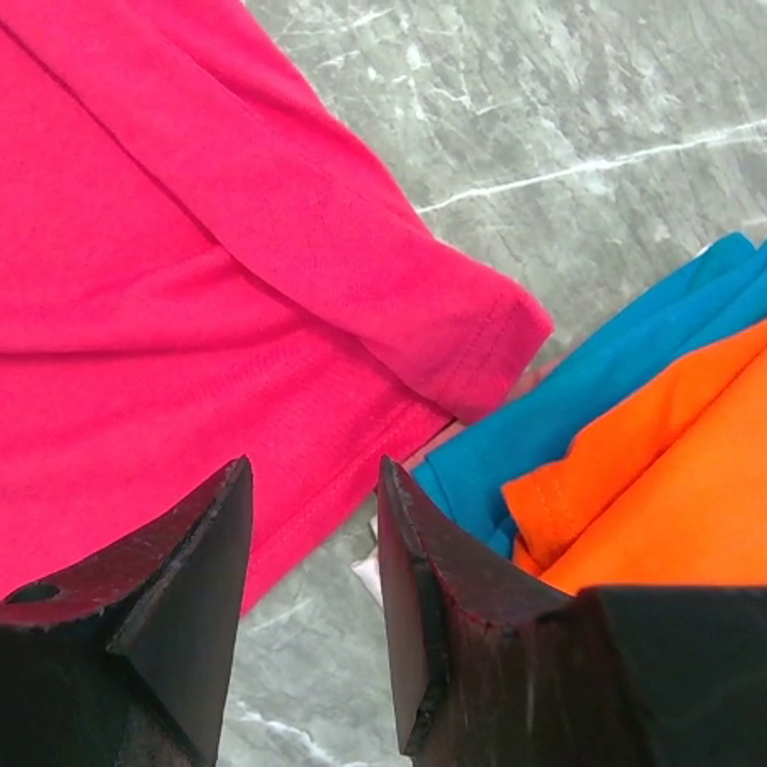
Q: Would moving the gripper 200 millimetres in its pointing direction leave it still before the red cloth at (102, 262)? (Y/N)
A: N.
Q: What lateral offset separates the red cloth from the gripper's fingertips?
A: Left 77 millimetres.
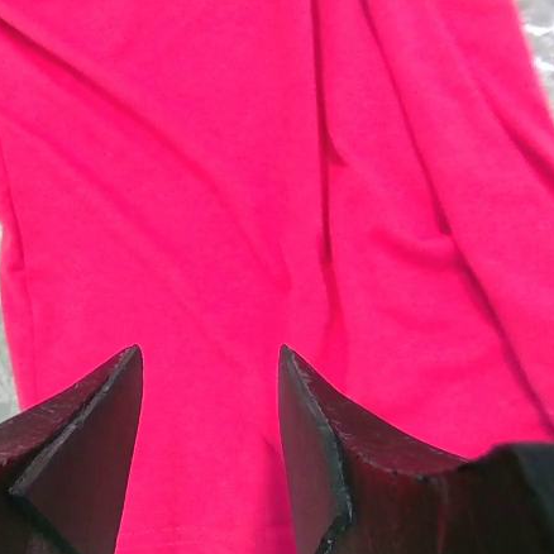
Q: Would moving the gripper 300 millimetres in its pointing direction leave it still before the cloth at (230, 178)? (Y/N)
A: N.
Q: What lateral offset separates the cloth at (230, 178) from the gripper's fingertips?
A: Right 7 millimetres.
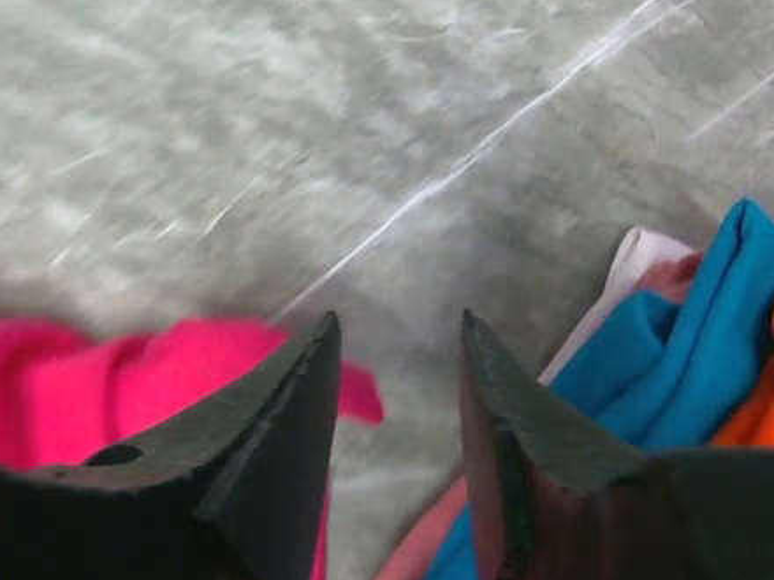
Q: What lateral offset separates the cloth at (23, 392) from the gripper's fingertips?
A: Left 87 millimetres.
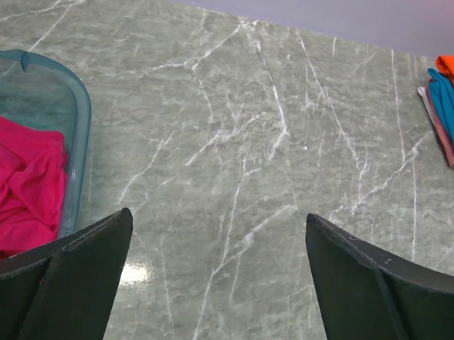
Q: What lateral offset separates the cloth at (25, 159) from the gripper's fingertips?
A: Left 221 millimetres.
